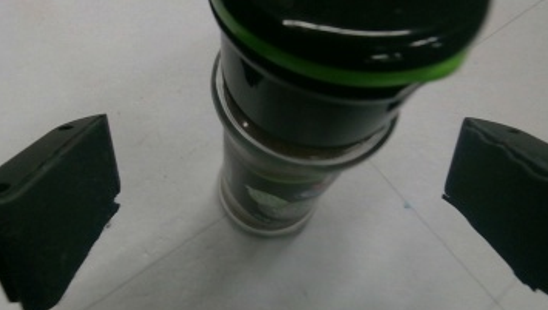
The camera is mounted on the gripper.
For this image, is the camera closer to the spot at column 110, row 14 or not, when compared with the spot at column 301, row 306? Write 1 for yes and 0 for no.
0
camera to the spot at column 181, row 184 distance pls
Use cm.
about 14.0 cm
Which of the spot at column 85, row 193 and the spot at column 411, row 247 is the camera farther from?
the spot at column 411, row 247
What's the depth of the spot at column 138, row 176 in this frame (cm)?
about 13.9 cm
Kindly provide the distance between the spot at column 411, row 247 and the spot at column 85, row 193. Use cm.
about 12.5 cm
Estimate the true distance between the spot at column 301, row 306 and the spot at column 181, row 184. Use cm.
about 6.8 cm
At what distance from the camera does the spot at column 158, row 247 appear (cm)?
about 12.8 cm
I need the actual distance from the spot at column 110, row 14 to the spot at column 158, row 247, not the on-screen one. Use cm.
about 12.8 cm
